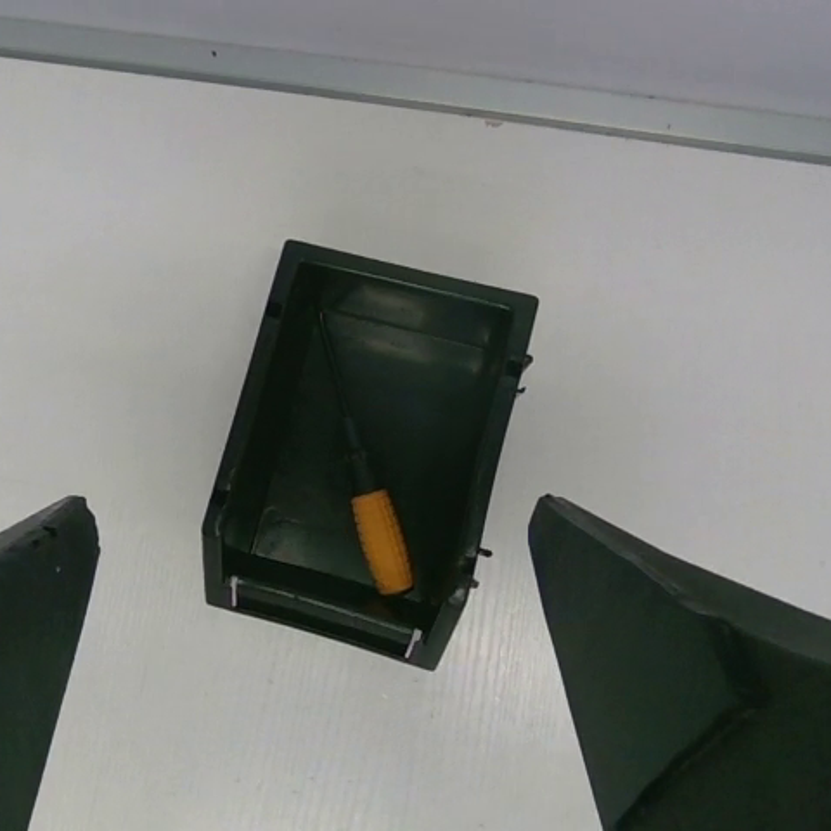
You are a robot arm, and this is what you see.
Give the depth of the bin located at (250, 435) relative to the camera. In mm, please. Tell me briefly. The bin located at (250, 435) is at a depth of 341 millimeters.
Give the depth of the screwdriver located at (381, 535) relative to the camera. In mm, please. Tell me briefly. The screwdriver located at (381, 535) is at a depth of 375 millimeters.
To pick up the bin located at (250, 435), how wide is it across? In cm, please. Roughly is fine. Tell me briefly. The estimated width of the bin located at (250, 435) is 12 centimeters.
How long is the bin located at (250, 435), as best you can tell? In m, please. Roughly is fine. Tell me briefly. Tip to tip, the bin located at (250, 435) measures about 0.18 meters.
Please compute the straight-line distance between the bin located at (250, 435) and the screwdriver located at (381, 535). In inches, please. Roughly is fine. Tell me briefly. Going straight from the bin located at (250, 435) to the screwdriver located at (381, 535) covers 3 inches.
